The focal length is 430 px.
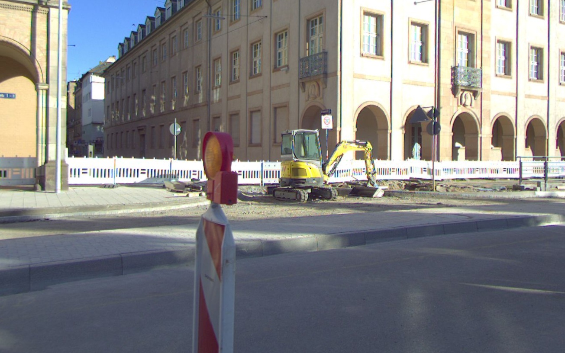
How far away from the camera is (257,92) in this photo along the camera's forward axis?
85.3ft

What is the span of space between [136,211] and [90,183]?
216 inches

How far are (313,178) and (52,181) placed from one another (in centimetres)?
856

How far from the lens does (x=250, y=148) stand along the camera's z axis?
2696 centimetres

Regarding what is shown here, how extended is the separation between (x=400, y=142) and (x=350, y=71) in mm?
7858

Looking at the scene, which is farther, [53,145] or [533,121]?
[533,121]

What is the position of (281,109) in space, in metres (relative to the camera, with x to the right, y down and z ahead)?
(-0.12, -3.72, 24.38)

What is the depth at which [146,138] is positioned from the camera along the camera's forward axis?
44546 mm

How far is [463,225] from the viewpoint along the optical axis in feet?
28.9

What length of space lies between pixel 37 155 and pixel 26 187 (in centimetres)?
105

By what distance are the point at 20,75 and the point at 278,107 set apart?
43.9 ft

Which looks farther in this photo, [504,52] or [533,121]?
[533,121]

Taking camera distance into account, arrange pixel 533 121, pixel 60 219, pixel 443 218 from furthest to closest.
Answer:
pixel 533 121
pixel 60 219
pixel 443 218

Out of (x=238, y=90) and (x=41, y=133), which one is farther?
(x=238, y=90)

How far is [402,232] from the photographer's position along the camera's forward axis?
309 inches

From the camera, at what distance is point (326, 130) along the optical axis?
20900mm

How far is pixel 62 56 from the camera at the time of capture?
13.4m

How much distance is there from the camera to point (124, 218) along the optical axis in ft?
31.8

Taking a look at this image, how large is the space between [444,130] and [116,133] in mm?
44549

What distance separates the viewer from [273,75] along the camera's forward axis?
24550mm

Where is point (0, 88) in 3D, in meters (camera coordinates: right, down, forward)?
(-10.66, -3.17, 15.02)

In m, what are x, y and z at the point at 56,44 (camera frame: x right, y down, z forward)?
(-7.16, -3.99, 12.65)

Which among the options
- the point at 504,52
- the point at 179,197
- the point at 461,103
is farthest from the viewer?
the point at 504,52
